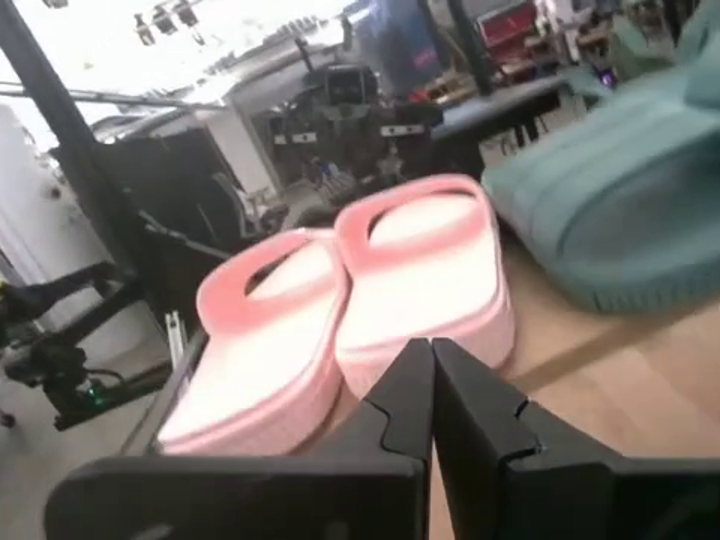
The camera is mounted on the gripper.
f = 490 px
The real-world distance between pixel [680, 89] and pixel [236, 306] is approximately 28.4 centimeters.
The real-world distance between pixel [239, 353] and pixel [194, 56] is approximately 420.7 centimeters.
The real-world distance between pixel [522, 177] and pixel [6, 222] is approximately 424.0 centimeters.
In camera coordinates, pixel [236, 306] has a depth of 31.6 centimeters.
The distance from the camera to pixel [680, 89] is 25.0 centimeters.
Of pixel [522, 177] and pixel [194, 56], nearest the camera position is pixel [522, 177].
